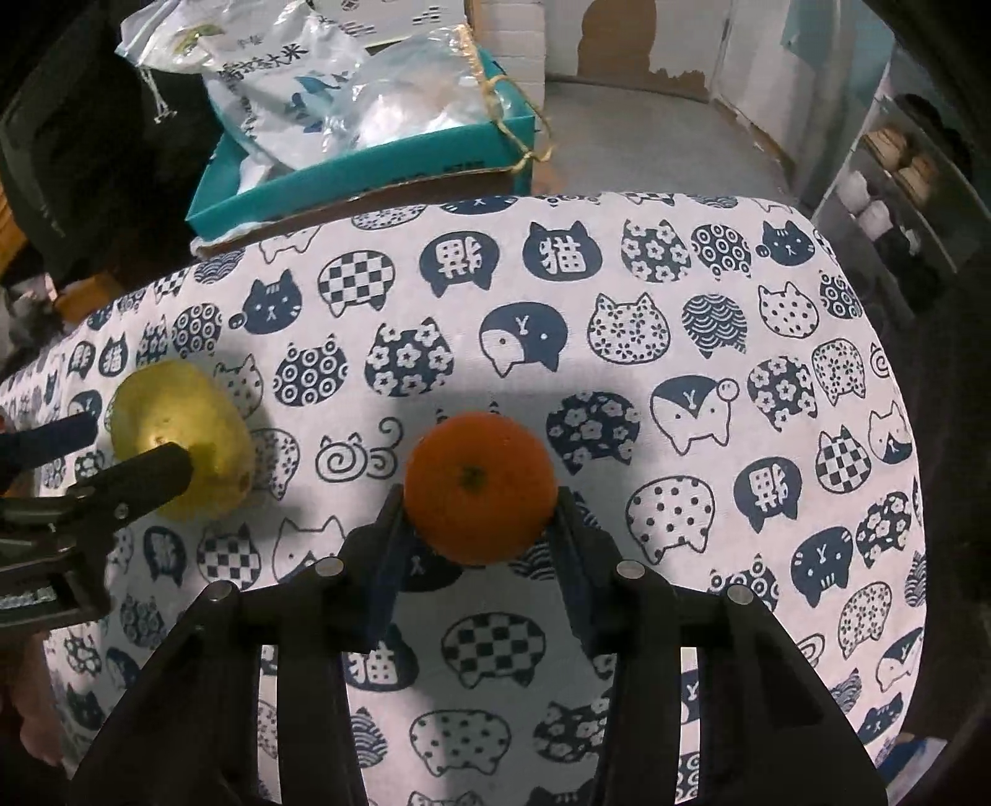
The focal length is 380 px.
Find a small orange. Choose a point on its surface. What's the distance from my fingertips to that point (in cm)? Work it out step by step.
Where the fingertips would meet: pixel (482, 506), depth ≈ 12.9 cm
Small orange: pixel (480, 477), depth ≈ 9.1 cm
Forward = object depth - fingertip depth = 9.1 - 12.9 = -3.8 cm
Right of the fingertips ≈ -0.1 cm
Down from the fingertips ≈ -1.8 cm
Distance = √(forward² + right² + down²) = √((-3.8)² + (-0.1)² + (-1.8)²) = 4.2 cm
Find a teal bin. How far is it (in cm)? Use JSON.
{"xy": [218, 208], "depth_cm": 26.3}
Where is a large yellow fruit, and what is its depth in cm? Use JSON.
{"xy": [166, 401], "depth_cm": 11.4}
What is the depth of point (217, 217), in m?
0.272
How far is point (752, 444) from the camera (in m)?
0.145
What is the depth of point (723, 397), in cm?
15.5
